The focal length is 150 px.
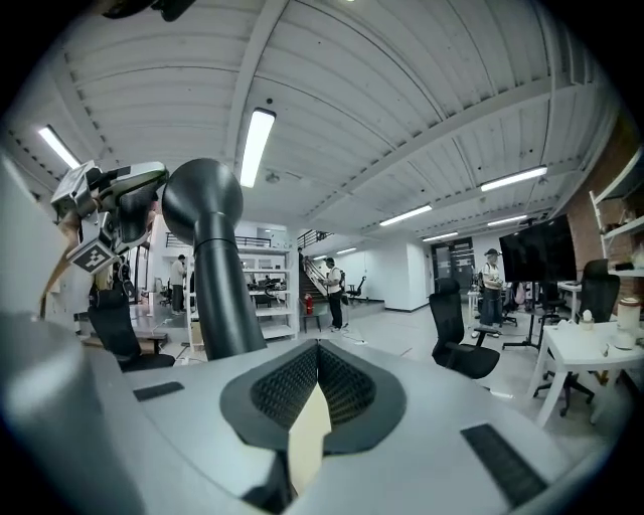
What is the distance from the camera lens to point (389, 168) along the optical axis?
1.881 metres

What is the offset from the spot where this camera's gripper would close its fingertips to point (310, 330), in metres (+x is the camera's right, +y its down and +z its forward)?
(-0.181, 1.552, 3.424)

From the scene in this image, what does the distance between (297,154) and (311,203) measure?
150.5cm

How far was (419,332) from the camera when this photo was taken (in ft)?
9.592

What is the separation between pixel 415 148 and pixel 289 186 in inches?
83.84

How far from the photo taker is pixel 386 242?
17.085ft

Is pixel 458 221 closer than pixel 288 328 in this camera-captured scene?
No

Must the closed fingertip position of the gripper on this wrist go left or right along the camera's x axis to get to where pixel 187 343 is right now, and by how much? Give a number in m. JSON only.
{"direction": "left", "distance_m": 2.577}

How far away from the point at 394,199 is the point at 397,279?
2839mm

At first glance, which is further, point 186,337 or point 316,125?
point 186,337

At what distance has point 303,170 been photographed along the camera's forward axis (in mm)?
2228

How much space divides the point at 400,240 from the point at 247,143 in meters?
5.021

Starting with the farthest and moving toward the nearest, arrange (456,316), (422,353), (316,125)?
(422,353), (316,125), (456,316)

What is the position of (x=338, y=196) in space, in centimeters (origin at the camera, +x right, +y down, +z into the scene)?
(40.2, -133.4, 287.1)

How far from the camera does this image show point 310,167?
7.098ft

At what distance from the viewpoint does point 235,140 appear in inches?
51.01

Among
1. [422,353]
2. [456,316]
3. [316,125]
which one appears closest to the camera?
[456,316]

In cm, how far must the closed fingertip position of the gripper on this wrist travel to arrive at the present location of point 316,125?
210.5

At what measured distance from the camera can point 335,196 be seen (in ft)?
9.678

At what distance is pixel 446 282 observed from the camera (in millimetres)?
1251

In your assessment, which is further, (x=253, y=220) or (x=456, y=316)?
(x=253, y=220)

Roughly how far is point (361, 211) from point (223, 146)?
10.719 feet

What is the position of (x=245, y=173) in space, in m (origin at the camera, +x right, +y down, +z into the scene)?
(-0.927, -1.149, 1.672)

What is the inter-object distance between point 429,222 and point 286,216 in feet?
14.523

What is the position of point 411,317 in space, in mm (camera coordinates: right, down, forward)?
(2774, 1596, 4049)

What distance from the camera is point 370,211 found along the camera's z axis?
376.0cm

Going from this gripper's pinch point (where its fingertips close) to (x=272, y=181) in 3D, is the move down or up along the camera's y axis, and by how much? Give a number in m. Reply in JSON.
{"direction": "up", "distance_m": 1.158}
